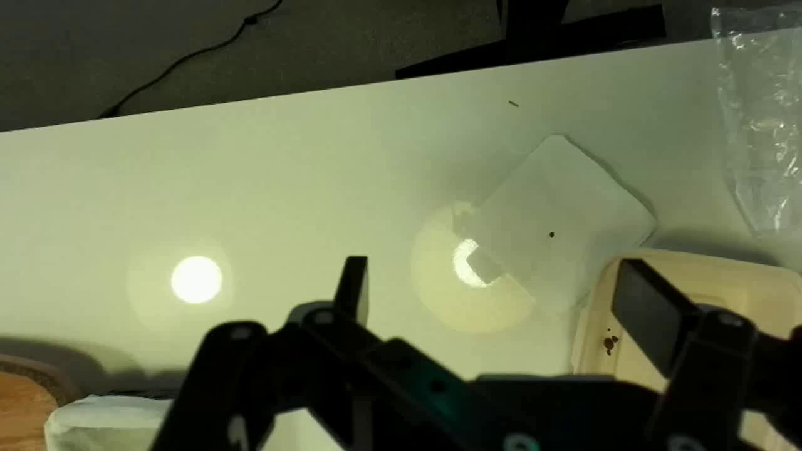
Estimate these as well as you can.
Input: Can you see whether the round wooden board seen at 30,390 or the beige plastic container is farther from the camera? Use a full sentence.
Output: Between the round wooden board seen at 30,390 and the beige plastic container, the one lying at greater depth is the round wooden board.
